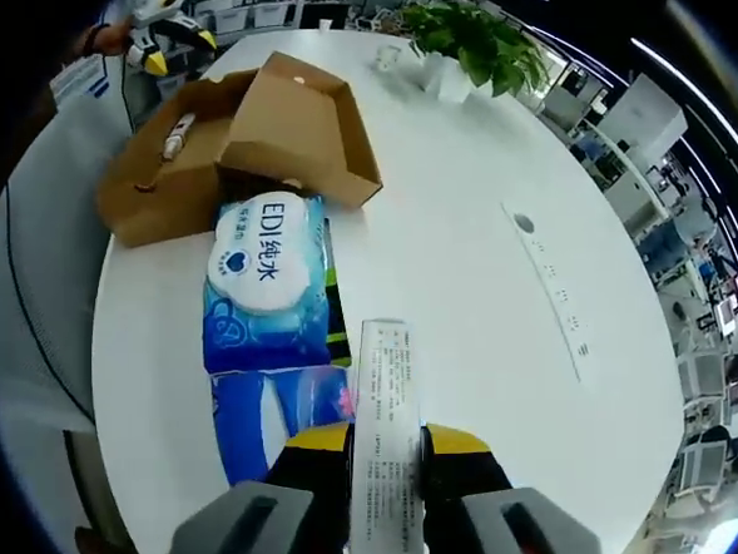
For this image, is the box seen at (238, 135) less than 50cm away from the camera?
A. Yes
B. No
A.
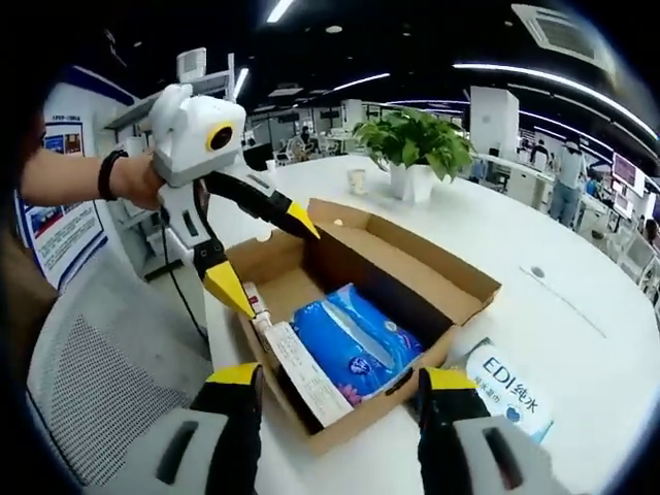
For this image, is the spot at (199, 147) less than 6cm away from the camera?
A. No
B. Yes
A.
